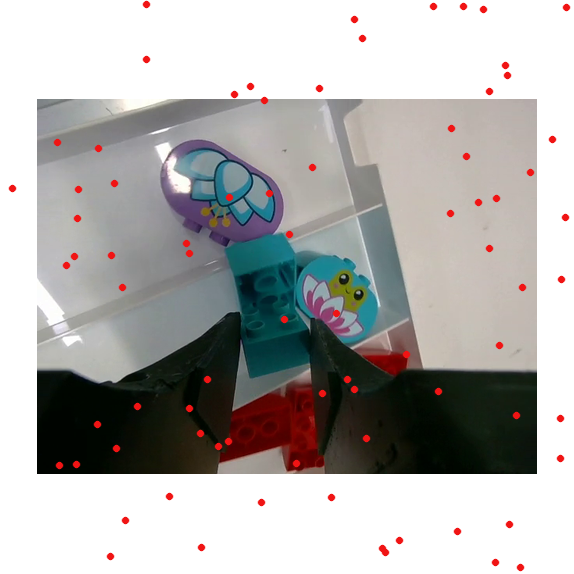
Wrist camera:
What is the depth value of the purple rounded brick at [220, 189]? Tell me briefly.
About 15.1 cm.
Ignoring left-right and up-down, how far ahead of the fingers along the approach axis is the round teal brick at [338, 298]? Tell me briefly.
About 3.3 cm along the axis.
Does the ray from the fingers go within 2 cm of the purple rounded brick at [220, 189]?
no
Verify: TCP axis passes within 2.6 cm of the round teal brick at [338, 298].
no
